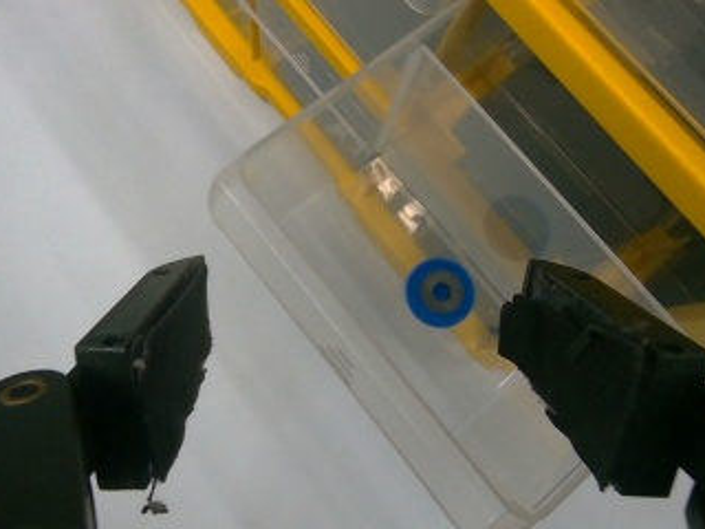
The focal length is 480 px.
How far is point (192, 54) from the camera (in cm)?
35.2
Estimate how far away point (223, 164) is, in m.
0.34
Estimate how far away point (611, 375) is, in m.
0.07
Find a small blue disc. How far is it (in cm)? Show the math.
Location: (439, 283)
Endpoints: (416, 268), (465, 316)
Apparent span = √((465 - 416)² + (316 - 268)²) = 69 px
Actual span ≈ 2.8 cm
Distance from the camera = focal length × actual span / apparent span = 480 × 2.8 / 69 = 19.5 cm
